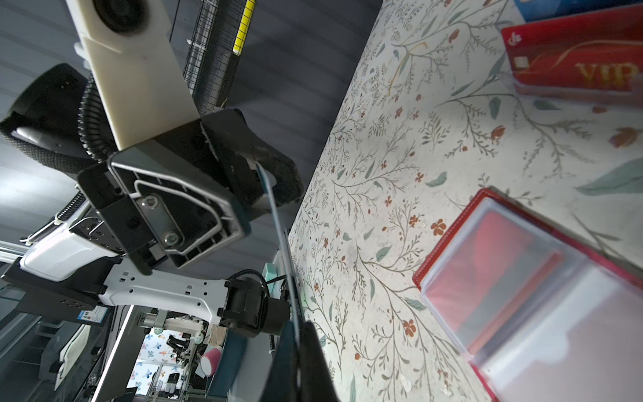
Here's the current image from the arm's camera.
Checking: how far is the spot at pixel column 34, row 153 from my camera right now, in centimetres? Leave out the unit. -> 15.9
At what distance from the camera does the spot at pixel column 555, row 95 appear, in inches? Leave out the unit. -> 7.6
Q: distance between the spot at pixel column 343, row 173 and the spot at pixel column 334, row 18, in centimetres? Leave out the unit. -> 39.7
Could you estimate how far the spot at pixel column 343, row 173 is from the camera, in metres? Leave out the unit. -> 0.506
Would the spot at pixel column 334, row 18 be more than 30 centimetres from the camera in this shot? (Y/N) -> Y
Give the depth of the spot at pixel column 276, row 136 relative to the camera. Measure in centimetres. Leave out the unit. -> 67.8
